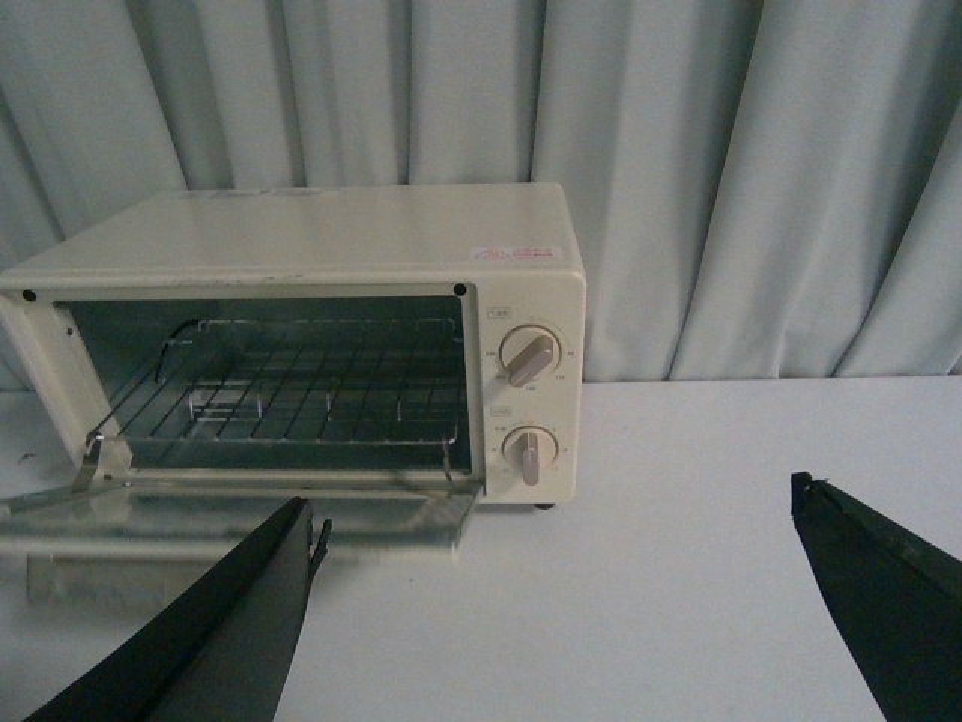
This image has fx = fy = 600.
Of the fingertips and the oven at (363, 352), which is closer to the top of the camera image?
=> the oven at (363, 352)
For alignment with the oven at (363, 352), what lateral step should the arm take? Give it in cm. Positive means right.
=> -11.2
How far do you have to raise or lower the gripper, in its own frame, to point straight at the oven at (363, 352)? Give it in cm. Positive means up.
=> -17.7
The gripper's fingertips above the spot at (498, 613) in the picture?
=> yes
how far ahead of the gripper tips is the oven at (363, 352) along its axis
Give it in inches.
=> 14.9
